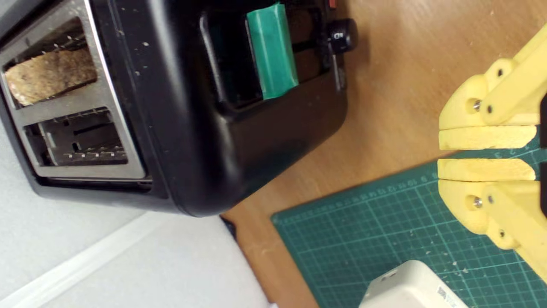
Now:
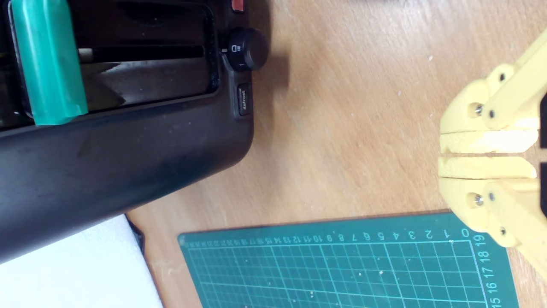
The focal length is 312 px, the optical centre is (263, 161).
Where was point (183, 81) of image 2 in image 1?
[310, 66]
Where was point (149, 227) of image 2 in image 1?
[240, 217]
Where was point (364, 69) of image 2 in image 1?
[438, 32]
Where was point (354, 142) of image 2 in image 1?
[437, 92]
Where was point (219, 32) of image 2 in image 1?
[326, 26]
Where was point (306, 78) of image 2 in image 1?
[385, 50]
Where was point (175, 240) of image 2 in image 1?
[268, 221]
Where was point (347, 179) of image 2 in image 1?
[434, 125]
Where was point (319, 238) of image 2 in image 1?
[413, 181]
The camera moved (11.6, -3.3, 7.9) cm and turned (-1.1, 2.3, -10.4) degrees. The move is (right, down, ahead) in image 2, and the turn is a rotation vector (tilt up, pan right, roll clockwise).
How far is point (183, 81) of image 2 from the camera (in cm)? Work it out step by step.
In image 1: (310, 66)
Lens distortion: small
Corrected for the turn = (310, 66) rotated by (1.1, -2.3, 10.4) degrees = (314, 69)
Parallax in x = 314 - 183 = 131 px
Pixels from centre = 314 - 263 = 51 px
Depth = (focal length * move right - pixels from centre * move ahead) / parallax = (312 * 11.6 - 51 * 7.9) / 131 = (3619.2 - 402.9) / 131 = 3216.3 / 131 = 24.6 cm
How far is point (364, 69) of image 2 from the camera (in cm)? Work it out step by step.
In image 1: (438, 32)
Lens distortion: small
Corrected for the turn = (438, 32) rotated by (1.1, -2.3, 10.4) degrees = (444, 60)
Parallax in x = 444 - 364 = 80 px
Pixels from centre = 444 - 263 = 181 px
Depth = (focal length * move right - pixels from centre * move ahead) / parallax = (312 * 11.6 - 181 * 7.9) / 80 = (3619.2 - 1429.9) / 80 = 2189.3 / 80 = 27.4 cm
